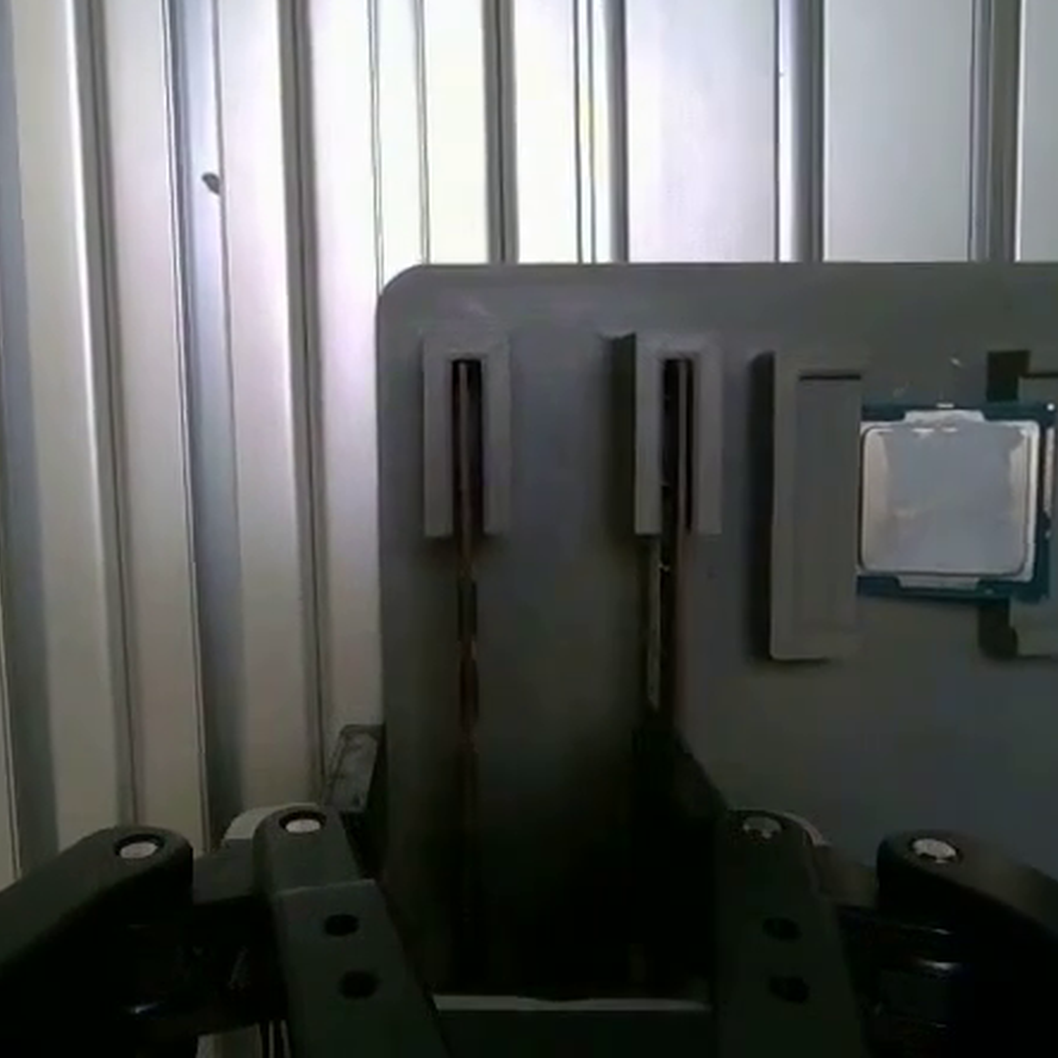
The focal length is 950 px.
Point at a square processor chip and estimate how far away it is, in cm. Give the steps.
Position in the image: (951, 475)
Endpoints: (954, 596), (958, 406)
Apparent size = √((958 - 954)² + (596 - 406)²) = 190 px
Physical size ≈ 3.6 cm
Depth = focal length · physical size / apparent size = 950 · 3.6 / 190 = 18.0 cm
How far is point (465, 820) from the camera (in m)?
0.18
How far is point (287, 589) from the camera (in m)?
0.19
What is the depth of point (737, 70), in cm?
18.3
